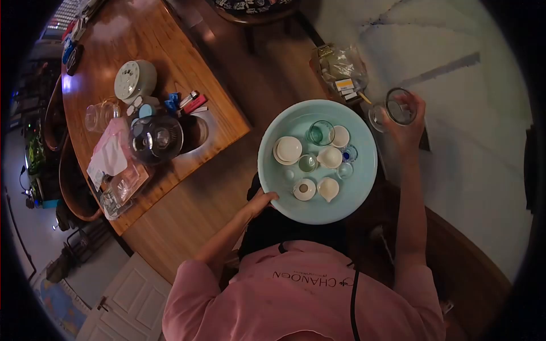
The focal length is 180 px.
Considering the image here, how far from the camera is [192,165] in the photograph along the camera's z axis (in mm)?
460

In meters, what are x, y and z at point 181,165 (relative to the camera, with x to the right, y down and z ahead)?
(-0.257, -0.011, 0.458)

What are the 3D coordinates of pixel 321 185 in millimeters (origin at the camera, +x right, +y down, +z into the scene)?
(175, 55, 588)

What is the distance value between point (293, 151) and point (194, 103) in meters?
0.346

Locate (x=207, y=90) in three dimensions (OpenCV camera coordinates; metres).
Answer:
(-0.169, -0.208, 0.405)

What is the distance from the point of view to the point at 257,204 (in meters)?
0.493

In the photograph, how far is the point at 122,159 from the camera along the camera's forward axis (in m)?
0.337

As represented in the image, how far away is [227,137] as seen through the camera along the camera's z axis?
1.444ft

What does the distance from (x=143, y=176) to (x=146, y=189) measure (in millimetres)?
123

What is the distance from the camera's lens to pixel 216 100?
41.4cm

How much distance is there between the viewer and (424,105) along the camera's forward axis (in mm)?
216

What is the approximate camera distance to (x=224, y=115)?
1.389 ft

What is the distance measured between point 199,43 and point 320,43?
0.936 metres

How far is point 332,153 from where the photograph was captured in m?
0.634

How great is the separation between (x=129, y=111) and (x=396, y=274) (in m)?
0.771

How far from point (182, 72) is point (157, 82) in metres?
0.097

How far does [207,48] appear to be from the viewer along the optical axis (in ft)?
3.473

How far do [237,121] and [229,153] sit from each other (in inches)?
33.92
